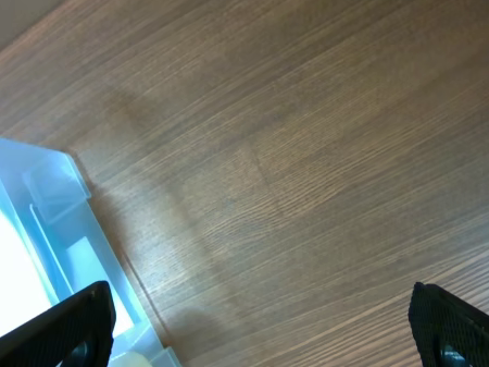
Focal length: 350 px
What's the along-axis gap between the gripper tips and the container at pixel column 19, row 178?
Answer:
Roughly 22.9 cm ahead of the tips.
Measure the sideways offset of the container from the jaws.
Answer:
24.3 cm to the left, approximately.
